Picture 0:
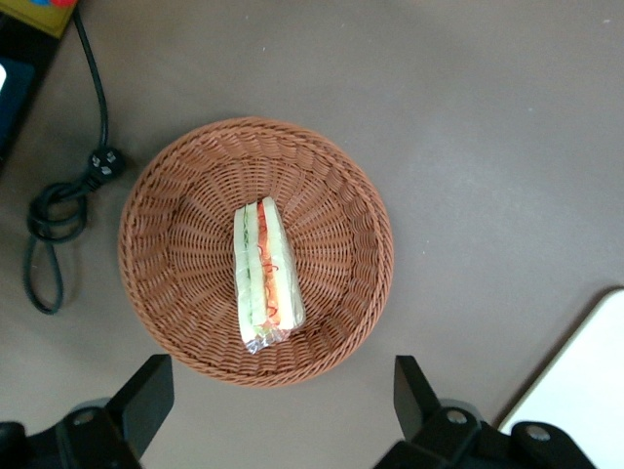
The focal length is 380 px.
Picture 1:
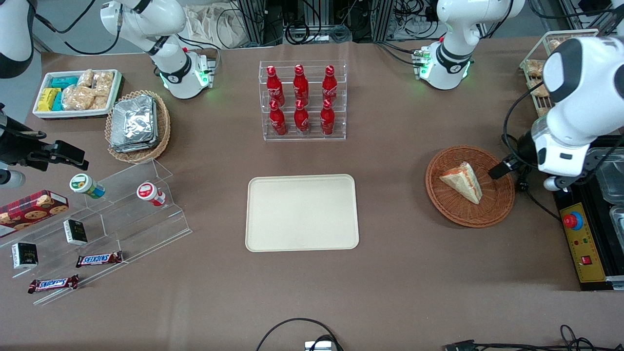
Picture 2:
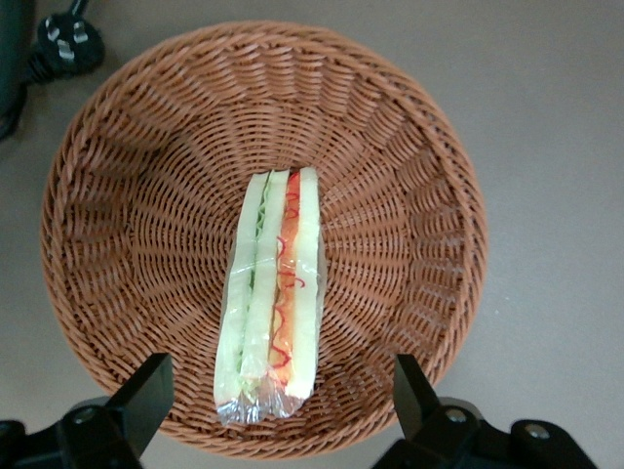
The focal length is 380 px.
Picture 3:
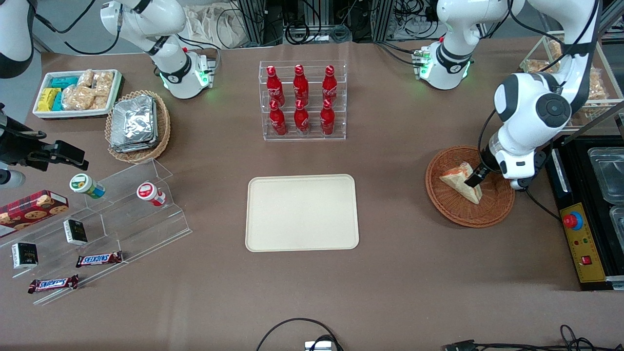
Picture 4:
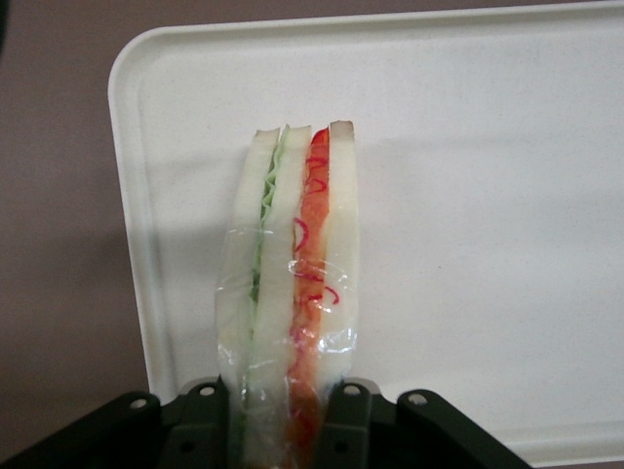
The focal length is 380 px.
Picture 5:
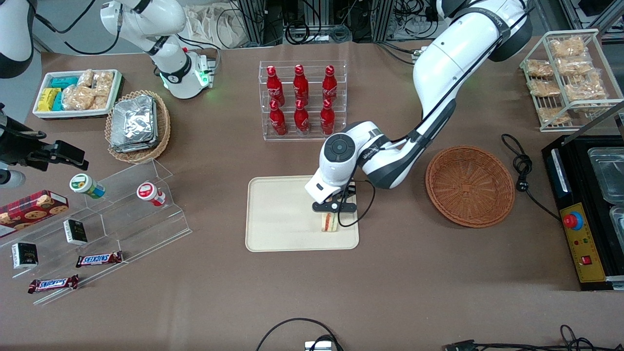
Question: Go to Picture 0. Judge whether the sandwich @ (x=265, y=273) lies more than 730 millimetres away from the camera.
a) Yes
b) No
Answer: b

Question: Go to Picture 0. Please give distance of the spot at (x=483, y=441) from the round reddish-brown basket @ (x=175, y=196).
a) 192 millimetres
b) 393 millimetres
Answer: b

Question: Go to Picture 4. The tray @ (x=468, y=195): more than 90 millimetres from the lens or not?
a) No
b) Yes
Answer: b

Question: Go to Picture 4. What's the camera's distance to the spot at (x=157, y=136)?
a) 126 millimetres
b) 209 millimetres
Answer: b

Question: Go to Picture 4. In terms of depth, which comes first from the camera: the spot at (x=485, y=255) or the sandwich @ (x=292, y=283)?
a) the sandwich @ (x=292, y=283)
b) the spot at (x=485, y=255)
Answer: a

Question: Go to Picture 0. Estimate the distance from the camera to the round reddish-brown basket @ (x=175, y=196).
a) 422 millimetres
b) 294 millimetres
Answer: a

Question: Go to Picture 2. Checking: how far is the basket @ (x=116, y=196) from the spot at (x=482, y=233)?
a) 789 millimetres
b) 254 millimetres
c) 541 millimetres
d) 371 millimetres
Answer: b

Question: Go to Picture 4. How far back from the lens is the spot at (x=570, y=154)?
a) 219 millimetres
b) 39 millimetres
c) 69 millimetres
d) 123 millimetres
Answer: a

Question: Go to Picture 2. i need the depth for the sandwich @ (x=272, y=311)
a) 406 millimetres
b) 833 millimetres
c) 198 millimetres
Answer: c

